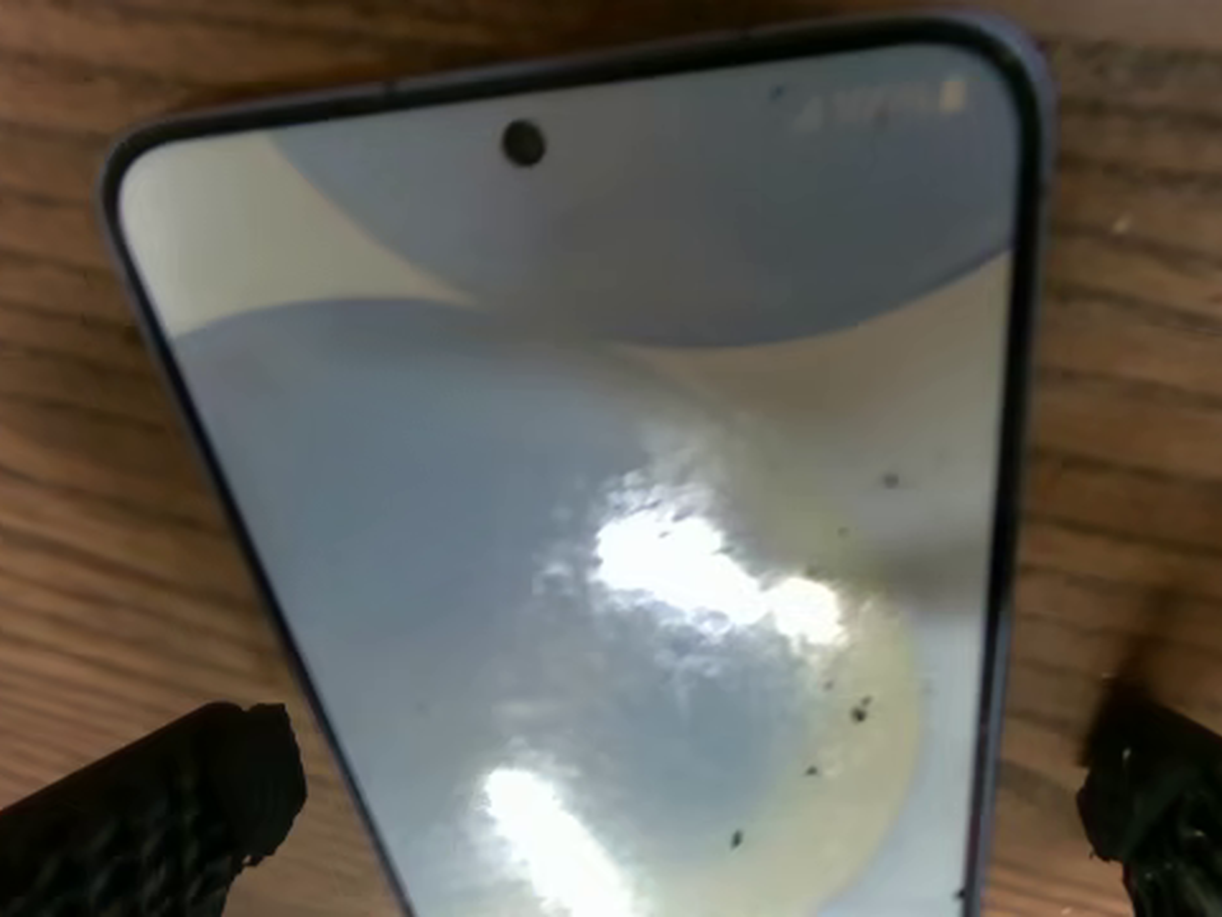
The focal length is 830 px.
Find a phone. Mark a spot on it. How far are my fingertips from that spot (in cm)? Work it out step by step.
Where the fingertips would meet: pixel (647, 753), depth ≈ 9.5 cm
Phone: pixel (589, 309), depth ≈ 7.5 cm
Forward = object depth - fingertip depth = 7.5 - 9.5 = -2.0 cm
Right of the fingertips ≈ -0.5 cm
Down from the fingertips ≈ -4.7 cm
Straight-line distance = sqrt(forward^2 + right^2 + down^2) = sqrt((-2.0)^2 + (-0.5)^2 + (-4.7)^2) = 5.1 cm
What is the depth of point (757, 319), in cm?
7.4
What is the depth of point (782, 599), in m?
0.09
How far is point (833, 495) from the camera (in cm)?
8.2
